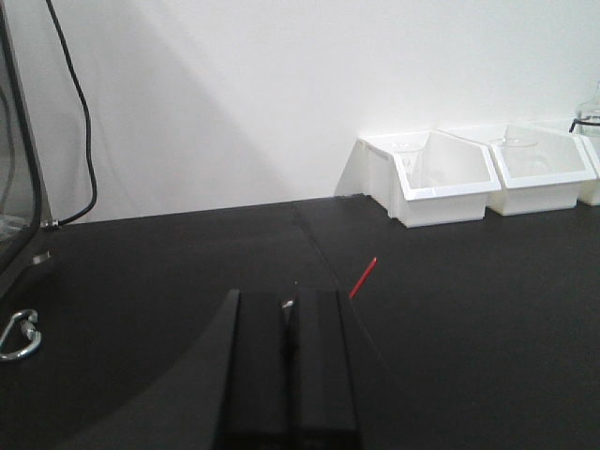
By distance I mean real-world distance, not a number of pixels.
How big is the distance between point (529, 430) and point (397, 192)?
43.3cm

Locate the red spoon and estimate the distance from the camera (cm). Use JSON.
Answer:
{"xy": [363, 277], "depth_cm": 56.9}

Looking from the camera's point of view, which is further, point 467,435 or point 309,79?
point 309,79

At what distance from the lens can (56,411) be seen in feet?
1.24

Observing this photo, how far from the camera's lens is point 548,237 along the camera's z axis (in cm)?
65.5

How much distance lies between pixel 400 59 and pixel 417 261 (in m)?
0.42

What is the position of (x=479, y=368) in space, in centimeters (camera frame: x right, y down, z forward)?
(16.3, 14.4, 40.2)

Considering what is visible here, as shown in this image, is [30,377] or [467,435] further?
[30,377]

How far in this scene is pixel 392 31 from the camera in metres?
0.84

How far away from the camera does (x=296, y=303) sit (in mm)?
105

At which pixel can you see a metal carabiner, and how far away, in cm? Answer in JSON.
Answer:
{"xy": [20, 335], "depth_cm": 48.7}

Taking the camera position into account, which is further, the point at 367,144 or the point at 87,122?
the point at 367,144

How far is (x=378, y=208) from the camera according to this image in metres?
0.82

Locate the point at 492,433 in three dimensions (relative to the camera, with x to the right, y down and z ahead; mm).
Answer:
(145, 166, 334)

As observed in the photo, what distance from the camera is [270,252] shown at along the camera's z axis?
2.177ft

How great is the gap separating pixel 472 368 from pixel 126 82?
67.7cm

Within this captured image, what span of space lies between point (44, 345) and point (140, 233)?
0.31m

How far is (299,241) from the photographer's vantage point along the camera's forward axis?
696 millimetres

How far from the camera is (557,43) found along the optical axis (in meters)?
0.90
